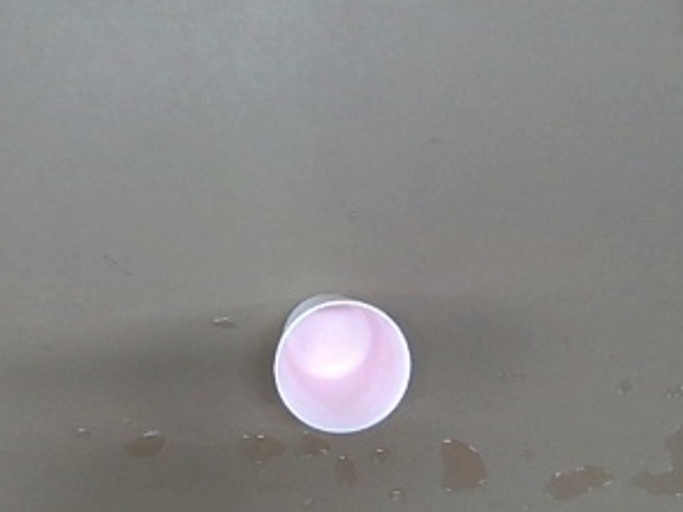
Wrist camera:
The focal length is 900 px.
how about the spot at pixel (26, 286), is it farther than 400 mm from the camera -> Yes.
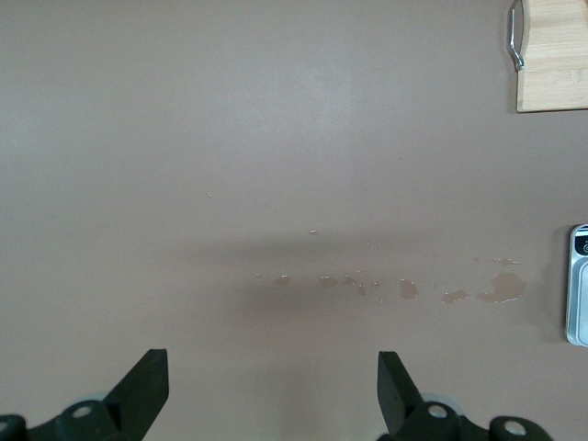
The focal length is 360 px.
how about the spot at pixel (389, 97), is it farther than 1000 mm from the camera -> No.
